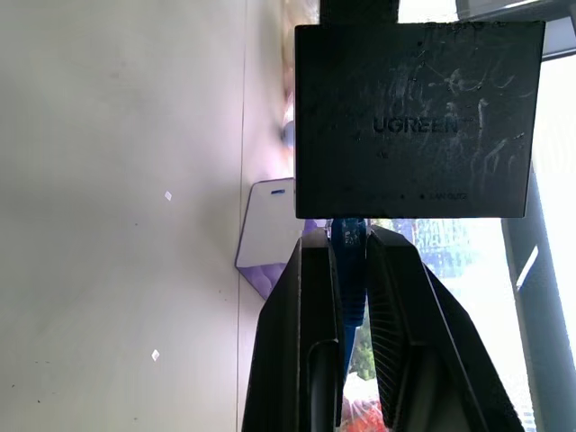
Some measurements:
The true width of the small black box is 5.2 centimeters.
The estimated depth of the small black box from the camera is 7.6 centimeters.
